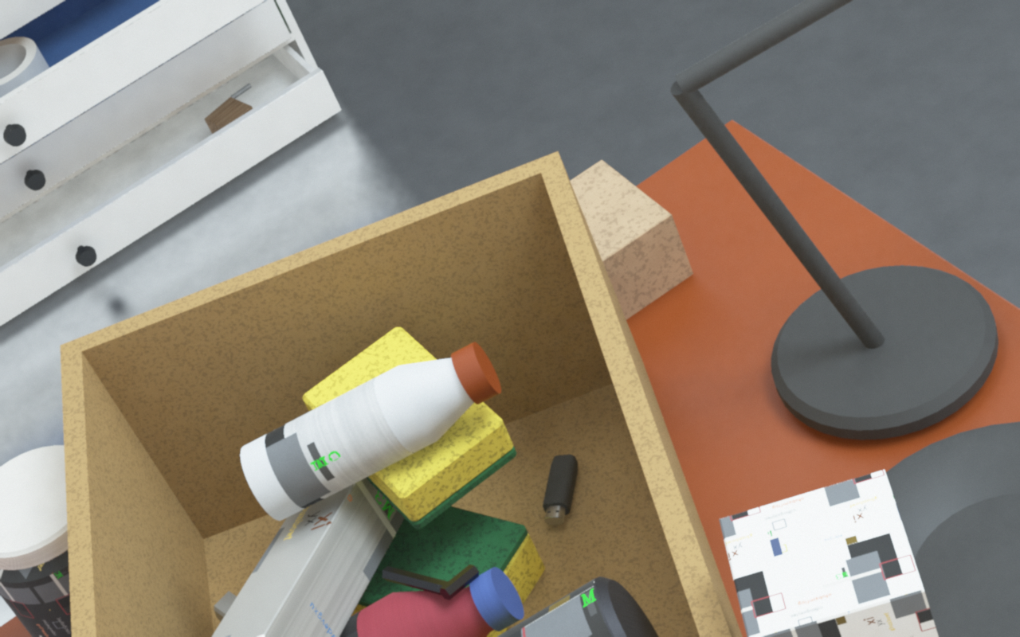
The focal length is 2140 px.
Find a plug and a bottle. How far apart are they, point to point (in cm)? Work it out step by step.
Plug: pixel (560, 489), depth: about 121.8 cm
Bottle: pixel (365, 430), depth: about 110.1 cm
Difference across the image: about 11.1 cm
Depth difference = 121.8 - 110.1 = 11.7 cm
Straight-line distance = sqrt(difference across the image^2 + depth difference^2) = sqrt(11.1^2 + 11.7^2) = 16.1 cm
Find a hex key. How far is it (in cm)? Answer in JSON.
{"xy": [431, 583], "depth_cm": 108.6}
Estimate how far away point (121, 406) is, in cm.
122.3
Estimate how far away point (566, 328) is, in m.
1.248
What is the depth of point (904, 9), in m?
2.661
